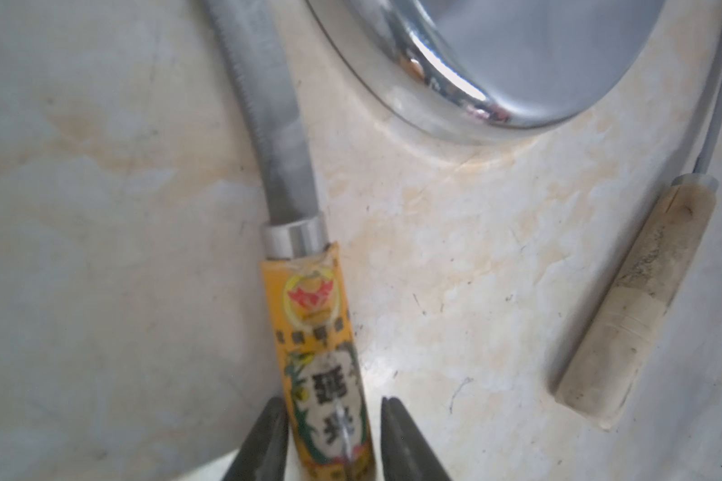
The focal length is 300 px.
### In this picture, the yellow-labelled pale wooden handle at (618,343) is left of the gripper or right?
right

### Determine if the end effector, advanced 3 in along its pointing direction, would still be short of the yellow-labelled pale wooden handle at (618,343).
nope

